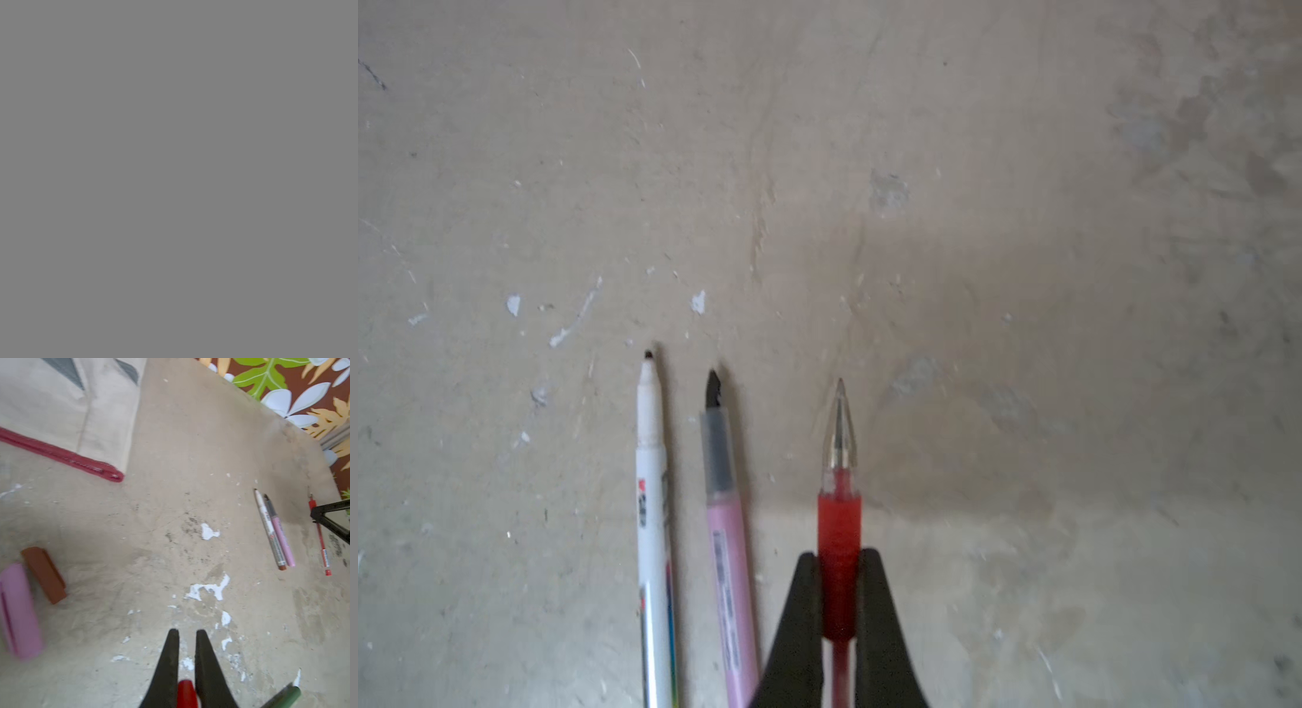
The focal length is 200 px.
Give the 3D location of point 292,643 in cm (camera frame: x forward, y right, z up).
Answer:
(26.8, 16.6, -14.5)

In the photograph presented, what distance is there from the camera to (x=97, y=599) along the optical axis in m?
0.17

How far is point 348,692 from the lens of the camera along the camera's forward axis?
0.980 ft

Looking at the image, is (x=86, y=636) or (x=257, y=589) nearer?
(x=86, y=636)

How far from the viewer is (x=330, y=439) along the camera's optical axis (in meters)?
0.64

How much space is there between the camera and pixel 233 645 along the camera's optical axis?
0.714 feet

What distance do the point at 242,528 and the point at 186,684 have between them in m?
0.24

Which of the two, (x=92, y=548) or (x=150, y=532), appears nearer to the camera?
(x=92, y=548)

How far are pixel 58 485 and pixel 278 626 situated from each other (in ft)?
1.00

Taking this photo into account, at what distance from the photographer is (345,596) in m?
0.39

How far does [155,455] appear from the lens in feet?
0.80

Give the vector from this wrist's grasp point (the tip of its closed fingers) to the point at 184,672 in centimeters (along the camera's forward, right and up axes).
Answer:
(8.7, 0.4, -7.1)

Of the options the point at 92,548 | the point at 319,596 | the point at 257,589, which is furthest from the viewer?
the point at 319,596

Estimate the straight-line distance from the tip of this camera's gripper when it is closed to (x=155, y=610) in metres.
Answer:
0.10

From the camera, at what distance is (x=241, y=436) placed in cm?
36.4

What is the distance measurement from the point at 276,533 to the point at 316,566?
4.95 inches

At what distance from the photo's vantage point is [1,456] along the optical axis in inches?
6.41

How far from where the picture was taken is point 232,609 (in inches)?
9.14

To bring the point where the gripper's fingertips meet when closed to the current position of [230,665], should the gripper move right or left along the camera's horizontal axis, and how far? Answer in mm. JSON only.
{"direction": "right", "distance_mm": 54}

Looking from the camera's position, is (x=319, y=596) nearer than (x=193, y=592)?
No

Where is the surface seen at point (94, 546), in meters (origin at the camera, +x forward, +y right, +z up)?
(0.177, -0.070, -0.011)

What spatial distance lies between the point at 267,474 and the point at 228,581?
23.9cm

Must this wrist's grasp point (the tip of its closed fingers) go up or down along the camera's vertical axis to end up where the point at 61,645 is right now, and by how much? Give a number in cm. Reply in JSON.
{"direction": "down", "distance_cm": 2.6}

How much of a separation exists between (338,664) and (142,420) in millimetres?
461

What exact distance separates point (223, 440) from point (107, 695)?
34.3 cm

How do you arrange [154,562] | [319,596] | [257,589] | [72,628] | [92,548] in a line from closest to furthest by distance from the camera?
[72,628], [92,548], [154,562], [257,589], [319,596]

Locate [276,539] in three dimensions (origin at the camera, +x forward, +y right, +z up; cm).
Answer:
(30.5, 16.3, -1.0)
